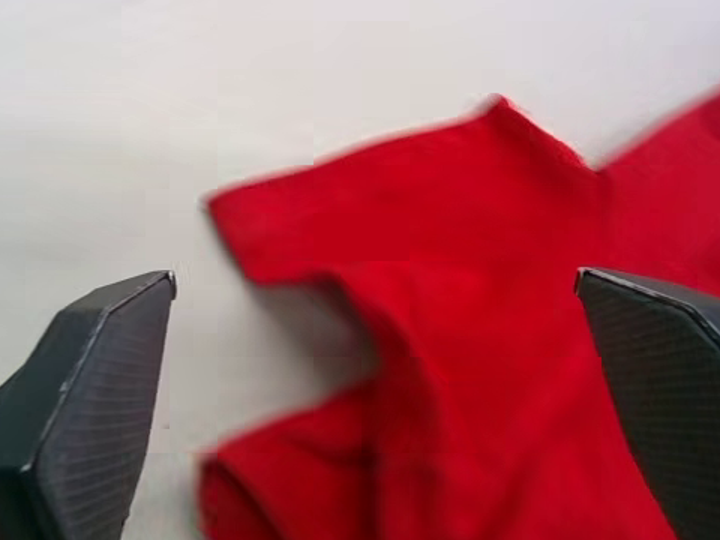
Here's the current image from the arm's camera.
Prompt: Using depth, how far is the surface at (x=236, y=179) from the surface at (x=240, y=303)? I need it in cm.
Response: 4.4 centimeters

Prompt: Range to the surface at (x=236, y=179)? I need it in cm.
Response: 18.0 centimeters

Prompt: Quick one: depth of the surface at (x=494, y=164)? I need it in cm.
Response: 20.3 centimeters

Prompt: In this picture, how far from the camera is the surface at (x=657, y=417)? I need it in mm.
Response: 81 millimeters

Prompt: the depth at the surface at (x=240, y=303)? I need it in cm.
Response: 15.8 centimeters

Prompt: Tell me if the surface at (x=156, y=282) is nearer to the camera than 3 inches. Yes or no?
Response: no

